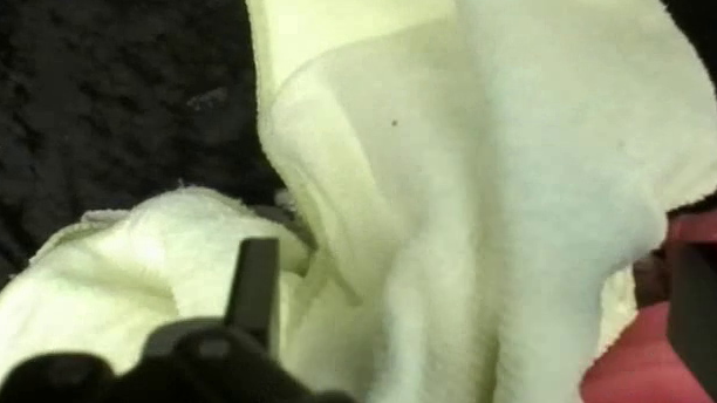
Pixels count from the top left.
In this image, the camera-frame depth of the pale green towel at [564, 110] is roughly 19 centimeters.
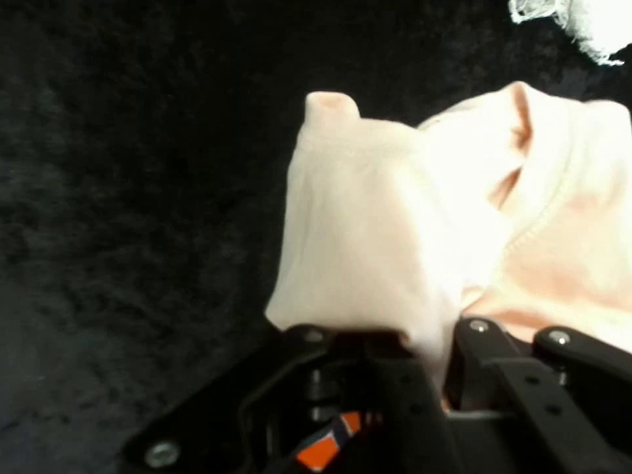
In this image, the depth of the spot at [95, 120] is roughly 22 centimeters.
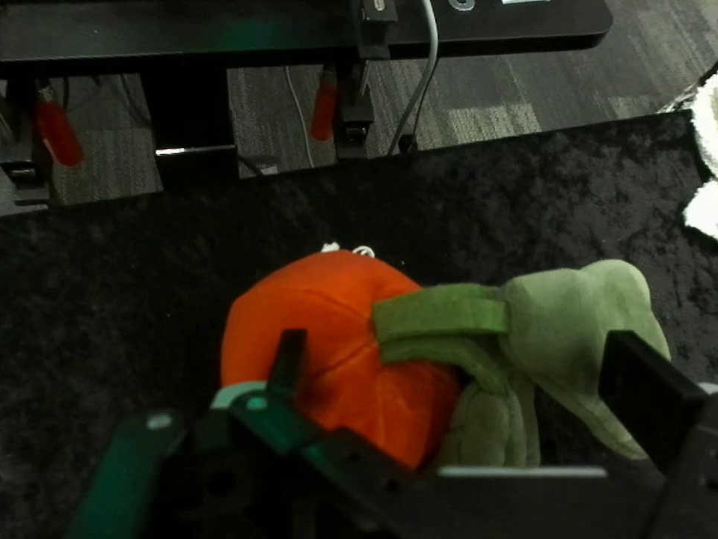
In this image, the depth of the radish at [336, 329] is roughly 16 centimeters.
